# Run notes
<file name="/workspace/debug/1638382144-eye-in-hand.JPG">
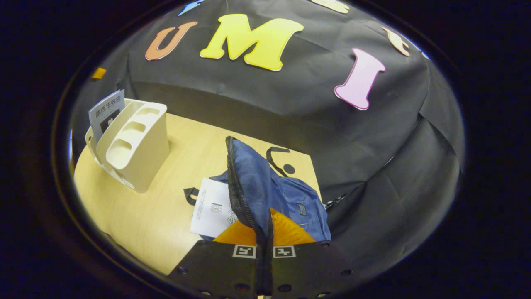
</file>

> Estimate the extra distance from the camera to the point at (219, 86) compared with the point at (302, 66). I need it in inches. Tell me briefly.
Looks like 3.6 inches.
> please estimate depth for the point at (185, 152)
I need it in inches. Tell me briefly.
Estimated at 18.3 inches.
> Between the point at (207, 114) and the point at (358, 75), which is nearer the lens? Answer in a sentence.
The point at (358, 75) is closer to the camera.
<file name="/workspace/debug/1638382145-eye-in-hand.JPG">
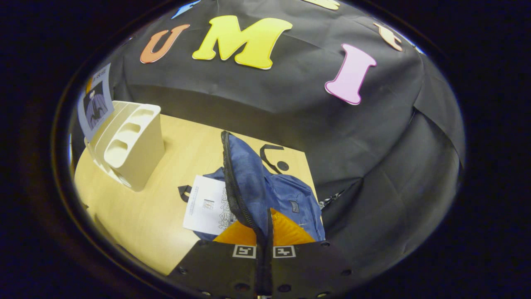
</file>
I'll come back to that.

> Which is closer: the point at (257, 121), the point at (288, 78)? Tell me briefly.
the point at (288, 78)
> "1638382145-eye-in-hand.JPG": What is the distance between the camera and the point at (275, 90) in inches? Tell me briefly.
Somewhere near 18.0 inches.
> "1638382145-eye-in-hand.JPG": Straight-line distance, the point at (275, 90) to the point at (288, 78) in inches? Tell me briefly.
2.9 inches
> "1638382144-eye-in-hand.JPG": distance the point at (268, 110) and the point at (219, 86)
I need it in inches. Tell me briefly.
Looks like 9.3 inches.
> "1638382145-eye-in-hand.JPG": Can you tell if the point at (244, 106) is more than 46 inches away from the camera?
no
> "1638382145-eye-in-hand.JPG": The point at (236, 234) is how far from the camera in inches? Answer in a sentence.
Its depth is about 3.8 inches.
